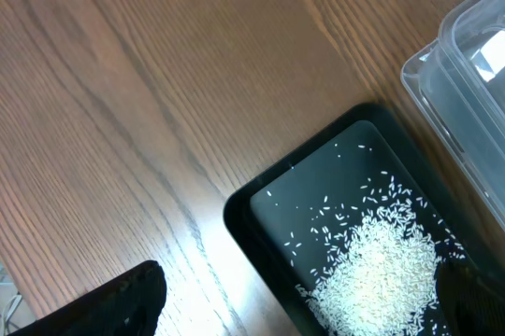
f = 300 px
Determine how far the end effector tips are from the black tray at x=325, y=169. (in inches)
9.1in

